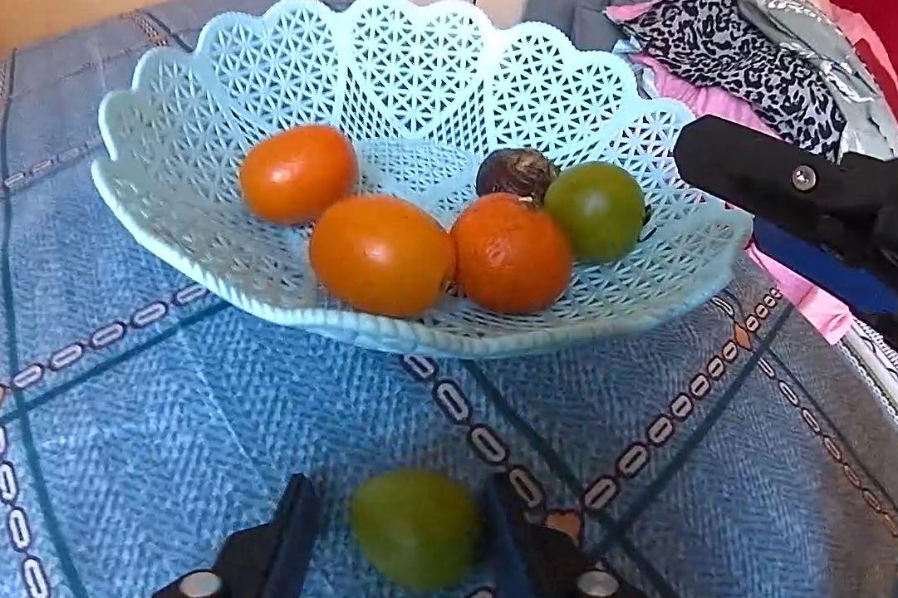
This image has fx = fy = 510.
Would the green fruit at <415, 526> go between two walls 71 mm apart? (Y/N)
Y.

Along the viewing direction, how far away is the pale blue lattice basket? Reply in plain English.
The scene depth at the pale blue lattice basket is 223 mm.

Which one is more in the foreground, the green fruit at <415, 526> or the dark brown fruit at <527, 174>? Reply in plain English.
Weighing the green fruit at <415, 526> against the dark brown fruit at <527, 174> for camera distance, the nearer is the green fruit.

